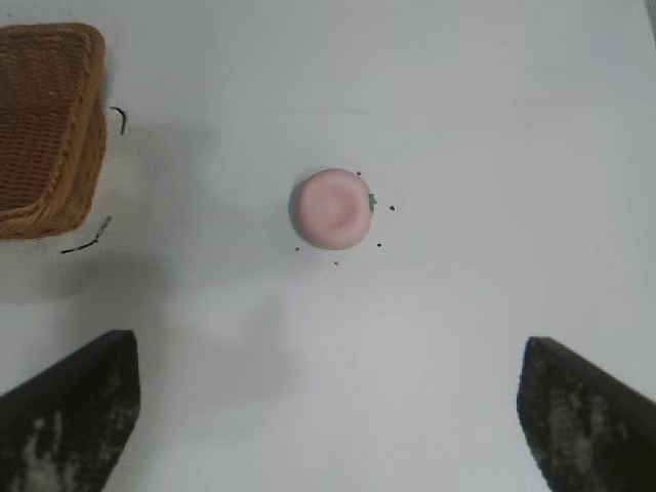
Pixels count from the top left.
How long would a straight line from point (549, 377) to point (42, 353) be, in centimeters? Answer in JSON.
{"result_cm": 33.6}

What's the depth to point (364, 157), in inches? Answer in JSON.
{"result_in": 14.3}

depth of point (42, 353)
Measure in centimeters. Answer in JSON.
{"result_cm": 34.6}

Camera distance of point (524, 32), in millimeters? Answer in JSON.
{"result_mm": 378}

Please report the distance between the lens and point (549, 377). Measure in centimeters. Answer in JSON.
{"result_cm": 10.8}

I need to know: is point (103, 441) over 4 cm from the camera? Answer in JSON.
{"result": true}

